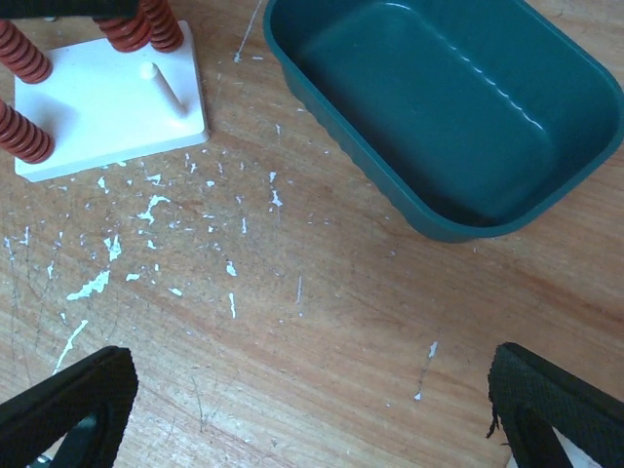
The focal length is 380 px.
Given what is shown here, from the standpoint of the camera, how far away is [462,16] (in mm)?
308

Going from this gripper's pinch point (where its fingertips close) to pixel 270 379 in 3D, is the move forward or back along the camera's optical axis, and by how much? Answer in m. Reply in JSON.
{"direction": "forward", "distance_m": 0.171}

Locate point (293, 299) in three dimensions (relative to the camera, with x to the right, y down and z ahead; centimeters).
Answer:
(-1.1, 5.0, 28.2)

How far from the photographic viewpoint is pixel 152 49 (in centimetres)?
33.3

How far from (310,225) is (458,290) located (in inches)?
4.74

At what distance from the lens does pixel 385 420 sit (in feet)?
0.840

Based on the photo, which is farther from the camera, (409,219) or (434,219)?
(409,219)

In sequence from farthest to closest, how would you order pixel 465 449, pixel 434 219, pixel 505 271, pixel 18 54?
pixel 18 54 → pixel 505 271 → pixel 465 449 → pixel 434 219

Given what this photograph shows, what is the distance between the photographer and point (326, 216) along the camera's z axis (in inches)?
11.74

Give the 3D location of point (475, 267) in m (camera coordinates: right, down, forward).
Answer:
(0.124, 0.027, 0.282)

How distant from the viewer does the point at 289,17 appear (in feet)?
0.977

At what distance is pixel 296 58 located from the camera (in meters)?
0.332

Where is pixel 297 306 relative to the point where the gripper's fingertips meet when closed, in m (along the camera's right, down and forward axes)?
(-0.009, 0.022, 0.184)

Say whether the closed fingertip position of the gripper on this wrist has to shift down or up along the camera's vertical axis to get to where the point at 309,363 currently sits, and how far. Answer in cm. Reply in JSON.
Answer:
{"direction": "down", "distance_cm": 6.0}

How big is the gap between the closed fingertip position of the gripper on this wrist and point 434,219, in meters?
0.155

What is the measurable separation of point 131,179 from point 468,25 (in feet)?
1.007

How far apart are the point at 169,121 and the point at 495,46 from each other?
27.1 centimetres

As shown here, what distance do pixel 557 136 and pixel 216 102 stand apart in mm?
281

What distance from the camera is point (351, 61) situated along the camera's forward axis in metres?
0.333

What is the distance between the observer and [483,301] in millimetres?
275

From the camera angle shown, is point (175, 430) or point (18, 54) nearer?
point (175, 430)

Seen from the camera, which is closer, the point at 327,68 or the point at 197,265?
the point at 197,265

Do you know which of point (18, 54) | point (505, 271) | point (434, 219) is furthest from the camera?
point (18, 54)

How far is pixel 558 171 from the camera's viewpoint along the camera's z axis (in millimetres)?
284

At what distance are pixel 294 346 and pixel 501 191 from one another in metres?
0.198

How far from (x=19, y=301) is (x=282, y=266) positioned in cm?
20.7

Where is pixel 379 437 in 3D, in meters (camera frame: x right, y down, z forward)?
(0.048, 0.138, 0.253)
